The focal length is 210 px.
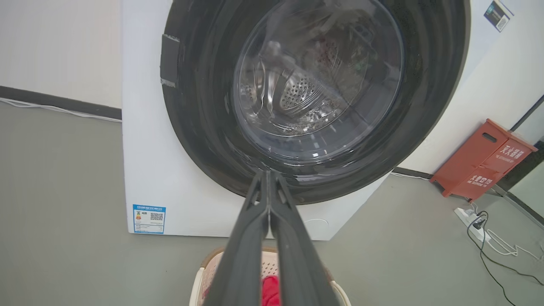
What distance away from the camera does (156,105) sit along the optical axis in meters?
0.316

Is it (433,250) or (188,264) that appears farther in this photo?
(433,250)

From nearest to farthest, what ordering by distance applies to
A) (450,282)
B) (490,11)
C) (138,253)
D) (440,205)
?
1. (490,11)
2. (138,253)
3. (450,282)
4. (440,205)

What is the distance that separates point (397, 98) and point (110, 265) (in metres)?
0.684

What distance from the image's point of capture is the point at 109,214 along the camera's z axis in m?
0.529

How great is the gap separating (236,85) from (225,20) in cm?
9.2

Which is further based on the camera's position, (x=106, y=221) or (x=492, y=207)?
(x=492, y=207)

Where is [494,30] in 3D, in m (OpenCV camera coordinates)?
(0.406, -0.211, 0.349)

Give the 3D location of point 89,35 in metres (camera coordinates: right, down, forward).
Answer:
(-0.664, -0.413, 0.735)

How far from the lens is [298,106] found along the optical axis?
398 millimetres

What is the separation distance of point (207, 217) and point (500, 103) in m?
1.491

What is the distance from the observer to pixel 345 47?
1.116ft

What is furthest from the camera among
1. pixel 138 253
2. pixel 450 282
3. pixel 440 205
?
pixel 440 205

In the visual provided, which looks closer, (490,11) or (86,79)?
(490,11)

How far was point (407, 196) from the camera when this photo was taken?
1.029m

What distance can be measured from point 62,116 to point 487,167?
195.7cm

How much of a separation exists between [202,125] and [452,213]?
132.2 centimetres

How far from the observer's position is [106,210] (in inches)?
21.07

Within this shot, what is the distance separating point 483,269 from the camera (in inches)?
30.95

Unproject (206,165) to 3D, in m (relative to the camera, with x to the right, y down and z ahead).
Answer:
(-0.114, 0.034, 0.374)

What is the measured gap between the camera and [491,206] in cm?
123.3

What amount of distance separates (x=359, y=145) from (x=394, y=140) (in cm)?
6.5

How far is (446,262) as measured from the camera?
759 mm
